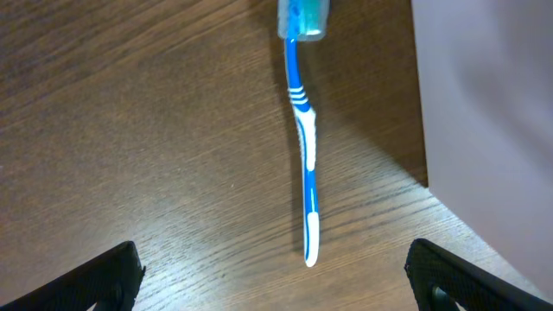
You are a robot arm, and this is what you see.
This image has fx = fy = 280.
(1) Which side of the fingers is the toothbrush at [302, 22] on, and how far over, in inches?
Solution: right 0.5
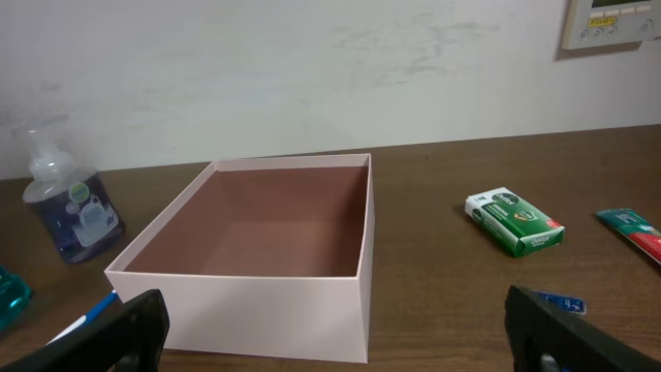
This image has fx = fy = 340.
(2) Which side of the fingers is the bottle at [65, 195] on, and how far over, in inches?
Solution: left 12.2
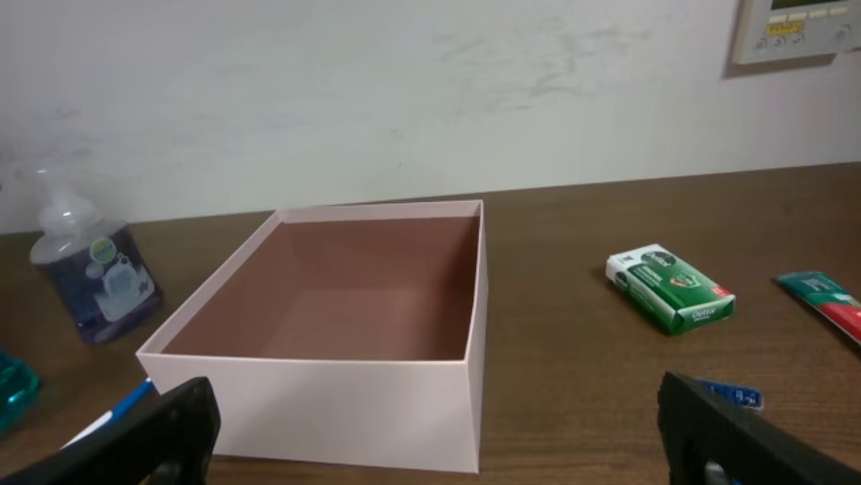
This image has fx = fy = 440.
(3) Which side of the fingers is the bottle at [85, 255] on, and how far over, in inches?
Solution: left 12.2
